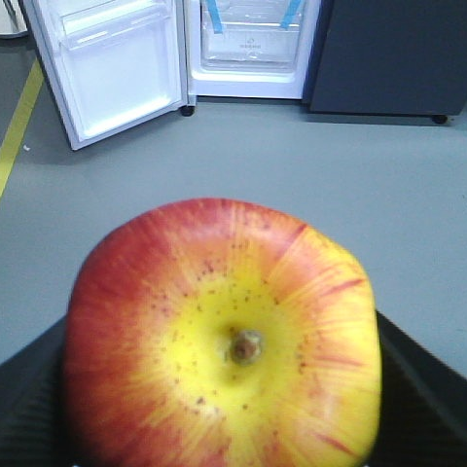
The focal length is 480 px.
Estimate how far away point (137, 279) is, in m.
0.096
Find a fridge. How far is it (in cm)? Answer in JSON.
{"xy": [126, 62], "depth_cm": 125.6}
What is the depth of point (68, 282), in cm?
121.6
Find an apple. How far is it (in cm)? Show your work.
Position in the image: (222, 338)
Endpoints: (66, 332), (377, 332)
Size in the image = 377 - 66 = 311 px
True size ~ 6.2 cm
Distance from the camera = focal length * true size / size in the image = 480 * 6.2 / 311 = 9.6 cm
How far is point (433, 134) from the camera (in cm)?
150.8
